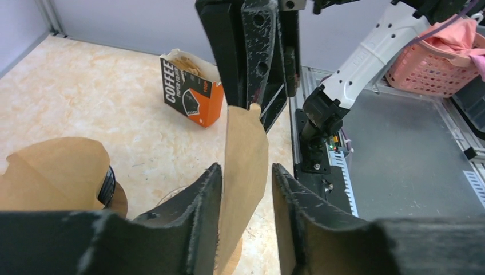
Projected onto the approach axis, the distance from the fingertips to the orange box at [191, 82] comes to 34.3cm.
Seen from the wrist camera, the filter at [191, 104] is offset from the fingertips by 12.7cm left.
Ignoring sideways offset, the filter at [191, 104] is ahead of the fingertips along the gripper's axis by 34.0cm.
To reach the orange box, the hand has to go left.
